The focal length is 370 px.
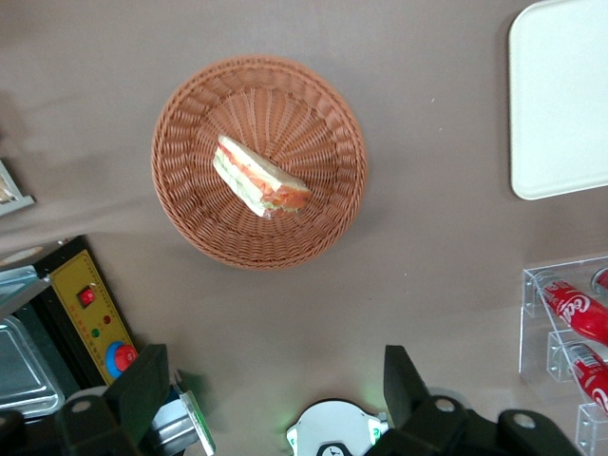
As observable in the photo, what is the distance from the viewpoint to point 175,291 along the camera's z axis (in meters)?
0.636

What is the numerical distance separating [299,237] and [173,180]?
0.202 meters

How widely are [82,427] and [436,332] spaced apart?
65.1cm

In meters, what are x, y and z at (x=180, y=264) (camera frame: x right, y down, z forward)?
(-0.211, 0.053, 0.617)

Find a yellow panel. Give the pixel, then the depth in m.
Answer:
(90,314), 0.564 m

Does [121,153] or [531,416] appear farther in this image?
[121,153]

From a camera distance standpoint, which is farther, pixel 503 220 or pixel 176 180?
pixel 503 220

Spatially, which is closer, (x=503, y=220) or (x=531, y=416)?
(x=531, y=416)

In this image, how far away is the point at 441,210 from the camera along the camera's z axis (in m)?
0.579

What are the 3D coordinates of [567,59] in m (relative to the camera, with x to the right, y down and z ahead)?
(0.355, -0.236, 0.499)

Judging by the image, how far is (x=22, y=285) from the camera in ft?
1.563

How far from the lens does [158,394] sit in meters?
0.140

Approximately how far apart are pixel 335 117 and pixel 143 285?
1.396 ft

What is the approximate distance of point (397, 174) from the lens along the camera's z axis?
55.9 cm

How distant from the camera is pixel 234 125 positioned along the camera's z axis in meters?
0.523

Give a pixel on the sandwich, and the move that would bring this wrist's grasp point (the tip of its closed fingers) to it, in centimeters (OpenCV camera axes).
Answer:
[256,178], offset (-5.0, -12.0, 29.0)

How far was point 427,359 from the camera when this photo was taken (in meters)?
0.684

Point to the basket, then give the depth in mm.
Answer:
(190, 114), 502 mm

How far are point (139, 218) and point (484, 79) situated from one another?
1.824 feet

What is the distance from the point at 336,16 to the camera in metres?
0.484
